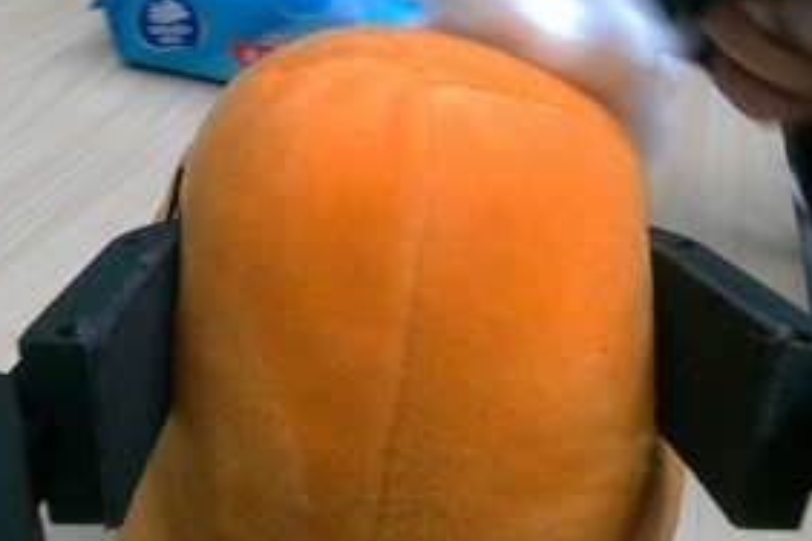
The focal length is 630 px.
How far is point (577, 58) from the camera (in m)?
0.105
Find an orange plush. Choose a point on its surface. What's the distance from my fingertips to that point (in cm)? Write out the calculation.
Where the fingertips would meet: at (396, 260), depth: about 11.4 cm
Orange plush: at (413, 424), depth: about 7.0 cm
Forward = object depth - fingertip depth = 7.0 - 11.4 = -4.4 cm
Right of the fingertips: about -0.2 cm
Down from the fingertips: about 1.6 cm
Distance = sqrt(forward^2 + right^2 + down^2) = sqrt((-4.4)^2 + (-0.2)^2 + 1.6^2) = 4.7 cm
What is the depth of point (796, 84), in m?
0.183
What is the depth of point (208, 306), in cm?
7.9
